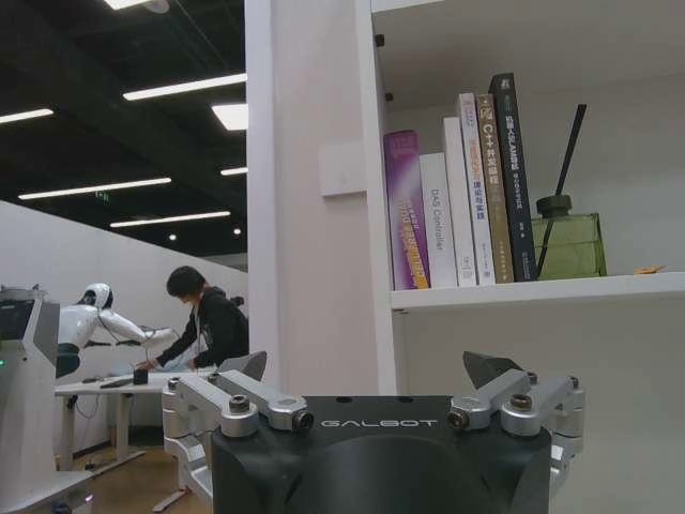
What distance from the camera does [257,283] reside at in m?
0.726

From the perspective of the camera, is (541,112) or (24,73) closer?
(541,112)

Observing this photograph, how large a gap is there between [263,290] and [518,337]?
1.353ft

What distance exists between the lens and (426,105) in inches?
27.65

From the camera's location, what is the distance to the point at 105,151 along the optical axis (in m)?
5.840

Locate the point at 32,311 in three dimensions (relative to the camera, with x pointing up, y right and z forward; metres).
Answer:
(-0.248, -1.537, 2.078)

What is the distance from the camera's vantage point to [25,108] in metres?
4.526

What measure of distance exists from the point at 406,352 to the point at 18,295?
2.273 meters

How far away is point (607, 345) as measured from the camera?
0.605 metres

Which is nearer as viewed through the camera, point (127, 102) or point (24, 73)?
point (24, 73)

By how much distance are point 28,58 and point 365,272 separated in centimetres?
431.9

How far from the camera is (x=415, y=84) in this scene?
2.096 ft

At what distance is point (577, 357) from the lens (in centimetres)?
61.1

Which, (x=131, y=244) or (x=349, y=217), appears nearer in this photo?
(x=349, y=217)

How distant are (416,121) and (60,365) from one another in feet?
7.907

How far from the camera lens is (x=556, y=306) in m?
0.625

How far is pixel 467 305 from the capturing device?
45.6 centimetres

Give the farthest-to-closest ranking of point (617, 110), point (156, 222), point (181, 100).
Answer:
point (156, 222) → point (181, 100) → point (617, 110)

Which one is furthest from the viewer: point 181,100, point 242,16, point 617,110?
point 181,100

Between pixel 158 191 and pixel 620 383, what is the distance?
720.2 cm

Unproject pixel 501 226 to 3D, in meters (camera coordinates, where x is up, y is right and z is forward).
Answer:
(0.040, 0.183, 0.479)

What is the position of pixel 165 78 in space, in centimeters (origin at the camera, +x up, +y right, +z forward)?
(203.7, -196.6, 466.3)

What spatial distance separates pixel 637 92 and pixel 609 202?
18.2 cm
